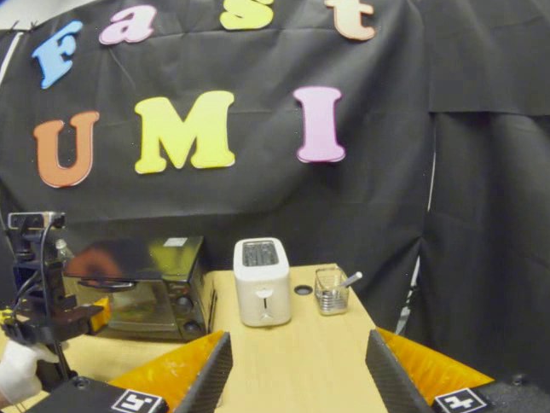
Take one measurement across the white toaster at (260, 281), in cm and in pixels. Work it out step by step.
True size ≈ 11.6 cm
Edges: (236, 284), (288, 279)
Size in pixels = √((288 − 236)² + (284 − 279)²) = 52 px
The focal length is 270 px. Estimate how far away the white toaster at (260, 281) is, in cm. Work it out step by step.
Depth = focal length × true size / size in pixels = 270 × 11.6 / 52 = 60.2 cm
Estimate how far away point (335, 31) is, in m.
0.739
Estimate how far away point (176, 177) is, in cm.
86.2
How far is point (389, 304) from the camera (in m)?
1.174
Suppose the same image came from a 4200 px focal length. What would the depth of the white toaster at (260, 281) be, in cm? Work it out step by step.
Depth = focal length × true size / size in pixels = 4200 × 11.6 / 52 = 936.9 cm
